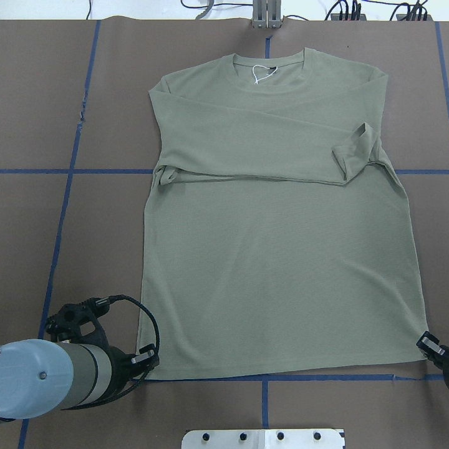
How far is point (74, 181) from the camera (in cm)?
89.0
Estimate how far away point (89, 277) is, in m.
0.82
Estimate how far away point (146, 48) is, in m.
1.01
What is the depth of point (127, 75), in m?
0.98
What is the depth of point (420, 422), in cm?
73.4
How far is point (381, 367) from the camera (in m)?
0.77
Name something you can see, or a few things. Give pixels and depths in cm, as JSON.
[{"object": "olive green long-sleeve shirt", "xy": [305, 257], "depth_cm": 83.5}, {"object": "aluminium frame post", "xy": [266, 14], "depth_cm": 98.9}]
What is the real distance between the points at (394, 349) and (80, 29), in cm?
98.8
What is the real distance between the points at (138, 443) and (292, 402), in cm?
26.1
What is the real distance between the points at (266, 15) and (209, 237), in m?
0.53
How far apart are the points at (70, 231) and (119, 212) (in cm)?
10.0
